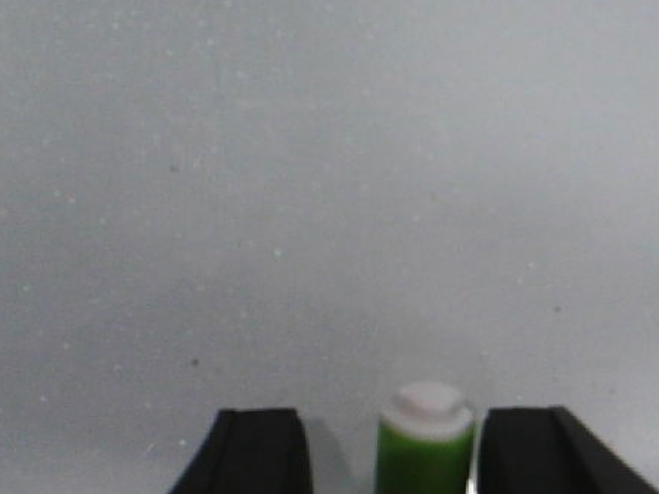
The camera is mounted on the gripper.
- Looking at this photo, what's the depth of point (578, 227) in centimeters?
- approx. 12.6 cm
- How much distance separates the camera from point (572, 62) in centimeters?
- approx. 12.2 cm
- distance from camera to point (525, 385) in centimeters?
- approx. 13.0 cm
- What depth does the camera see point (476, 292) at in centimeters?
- approx. 12.8 cm
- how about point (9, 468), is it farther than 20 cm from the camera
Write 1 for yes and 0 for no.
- 0
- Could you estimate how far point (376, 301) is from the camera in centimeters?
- approx. 12.8 cm
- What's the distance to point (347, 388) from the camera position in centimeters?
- approx. 13.1 cm
